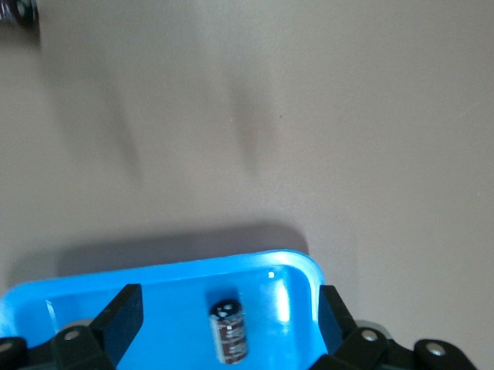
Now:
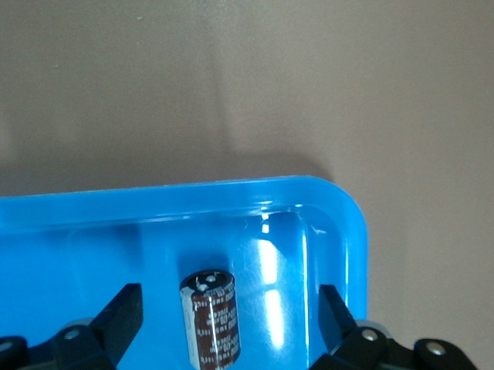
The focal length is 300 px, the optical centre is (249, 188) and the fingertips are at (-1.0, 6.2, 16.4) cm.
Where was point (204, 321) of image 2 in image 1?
[224, 335]
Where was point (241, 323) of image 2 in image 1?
[249, 334]
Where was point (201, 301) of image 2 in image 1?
[222, 324]
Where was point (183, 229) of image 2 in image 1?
[209, 279]
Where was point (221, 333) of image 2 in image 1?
[236, 342]
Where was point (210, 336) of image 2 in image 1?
[228, 344]
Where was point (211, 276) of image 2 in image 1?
[227, 305]
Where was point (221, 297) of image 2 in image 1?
[235, 321]
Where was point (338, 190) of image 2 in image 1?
[304, 257]
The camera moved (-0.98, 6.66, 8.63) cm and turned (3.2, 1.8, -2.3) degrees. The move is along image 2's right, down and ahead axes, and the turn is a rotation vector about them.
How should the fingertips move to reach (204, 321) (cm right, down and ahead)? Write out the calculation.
In image 1: (224, 335)
Lens distortion: small
With the camera's turn undone = (224, 335) rotated by (-3.2, -1.8, 2.3) degrees = (207, 356)
Shift in y = 356 − 321 = 35 px
Pixels from centre = 356 − 188 = 168 px
Depth = (focal length × move down − pixels from centre × move ahead) ÷ shift = (300 × 6.66 − 168 × 8.63) ÷ 35 = (1998 − 1449.84) ÷ 35 = 548.16 ÷ 35 = 15.7 cm
Right of the camera = (x − centre x) × depth ÷ focal length = (204 − 249) × 15.7 ÷ 300 = -2.4 cm
Down from the camera = (y − centre y) × depth ÷ focal length = (321 − 188) × 15.7 ÷ 300 = 7.0 cm
From the fingertips = (right, down, depth) − fingertips = (-2.4, 7.0, 15.7) − (-1.0, 6.2, 16.4) = (-1.4, 0.8, -0.7) cm
Between the fingers? yes
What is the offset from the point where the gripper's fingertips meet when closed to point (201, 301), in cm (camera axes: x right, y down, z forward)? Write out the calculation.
In image 1: (222, 324)
Lens distortion: small
With the camera's turn undone = (222, 324) rotated by (-3.2, -1.8, 2.3) degrees = (206, 344)
Shift in y = 344 − 301 = 43 px
Pixels from centre = 344 − 188 = 156 px
Depth = (focal length × move down − pixels from centre × move ahead) ÷ shift = (300 × 6.66 − 156 × 8.63) ÷ 43 = (1998 − 1346.28) ÷ 43 = 651.72 ÷ 43 = 15.2 cm
Right of the camera = (x − centre x) × depth ÷ focal length = (201 − 249) × 15.2 ÷ 300 = -2.4 cm
Down from the camera = (y − centre y) × depth ÷ focal length = (301 − 188) × 15.2 ÷ 300 = 5.7 cm
From the fingertips = (right, down, depth) − fingertips = (-2.4, 5.7, 15.2) − (-1.0, 6.2, 16.4) = (-1.4, -0.5, -1.2) cm
Between the fingers? yes
